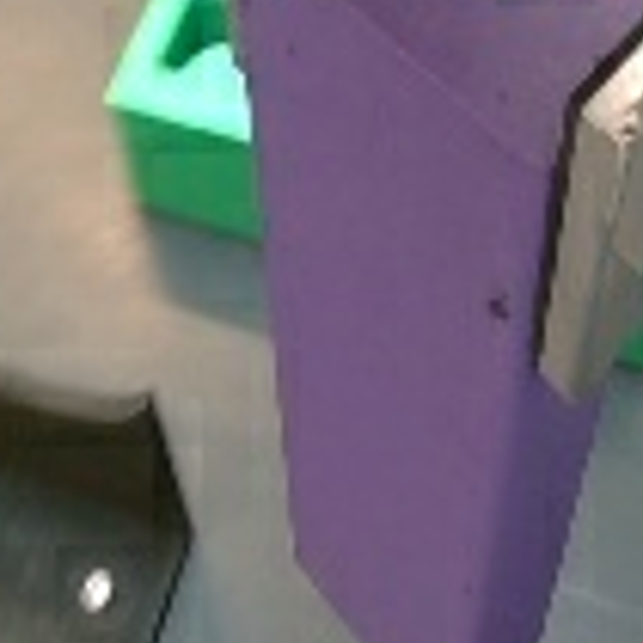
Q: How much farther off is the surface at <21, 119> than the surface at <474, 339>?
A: ~0.325 m
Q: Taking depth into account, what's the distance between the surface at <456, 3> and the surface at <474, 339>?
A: ~0.036 m
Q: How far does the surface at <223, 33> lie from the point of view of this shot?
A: ~0.428 m
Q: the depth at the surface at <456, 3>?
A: ~0.123 m
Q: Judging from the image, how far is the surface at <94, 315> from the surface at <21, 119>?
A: ~0.099 m
